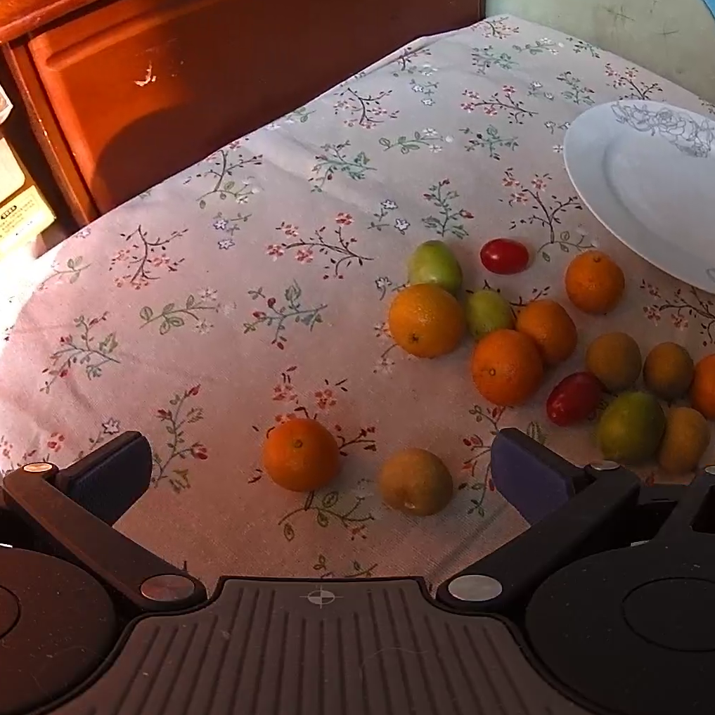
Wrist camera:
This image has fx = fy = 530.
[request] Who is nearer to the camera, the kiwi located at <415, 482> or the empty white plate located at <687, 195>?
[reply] The kiwi
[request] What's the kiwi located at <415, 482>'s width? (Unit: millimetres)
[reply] 28 mm
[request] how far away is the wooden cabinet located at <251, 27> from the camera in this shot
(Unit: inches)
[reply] 13.2 in
